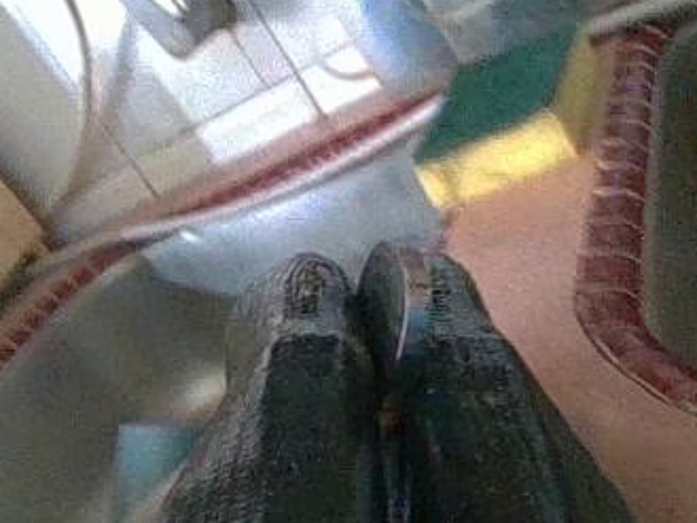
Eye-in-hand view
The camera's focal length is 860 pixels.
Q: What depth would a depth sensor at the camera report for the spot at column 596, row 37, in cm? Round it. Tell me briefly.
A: Maybe 42 cm.
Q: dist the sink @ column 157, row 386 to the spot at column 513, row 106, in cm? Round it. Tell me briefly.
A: Estimated: 42 cm.
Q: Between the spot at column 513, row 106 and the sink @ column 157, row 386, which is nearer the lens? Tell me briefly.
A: Looks like the spot at column 513, row 106.
